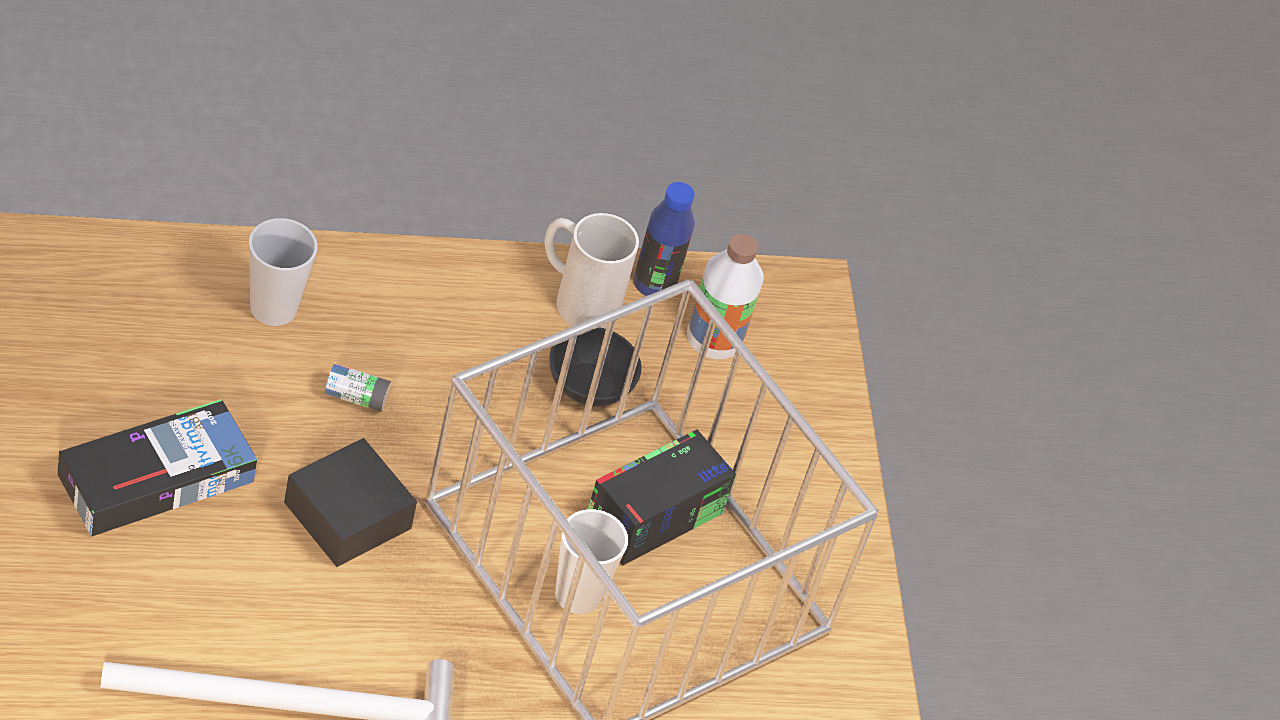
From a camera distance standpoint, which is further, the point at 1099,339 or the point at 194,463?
the point at 1099,339

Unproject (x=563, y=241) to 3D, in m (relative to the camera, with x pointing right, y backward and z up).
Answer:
(-0.111, -4.850, 0.172)

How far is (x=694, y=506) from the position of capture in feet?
11.044

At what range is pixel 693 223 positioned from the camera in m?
3.527

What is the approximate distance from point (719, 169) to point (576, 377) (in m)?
1.539

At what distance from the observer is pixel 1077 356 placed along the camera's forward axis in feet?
16.049

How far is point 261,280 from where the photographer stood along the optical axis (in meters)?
3.415

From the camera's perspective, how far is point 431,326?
3.512m

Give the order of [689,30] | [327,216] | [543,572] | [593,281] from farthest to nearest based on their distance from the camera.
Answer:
[689,30] > [327,216] > [593,281] > [543,572]

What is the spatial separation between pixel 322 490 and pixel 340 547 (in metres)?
0.063

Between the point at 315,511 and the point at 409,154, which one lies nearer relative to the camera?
the point at 315,511

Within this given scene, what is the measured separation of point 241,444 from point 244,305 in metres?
0.217

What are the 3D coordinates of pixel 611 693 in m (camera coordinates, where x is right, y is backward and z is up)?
(-0.027, -3.160, -0.316)

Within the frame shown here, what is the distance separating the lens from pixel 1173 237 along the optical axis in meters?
5.080

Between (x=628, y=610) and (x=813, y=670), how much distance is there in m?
0.321

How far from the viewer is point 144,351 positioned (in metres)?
3.422

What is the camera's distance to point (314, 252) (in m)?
3.412

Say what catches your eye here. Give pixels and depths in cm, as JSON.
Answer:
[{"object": "cup", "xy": [279, 269], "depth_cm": 339.0}]
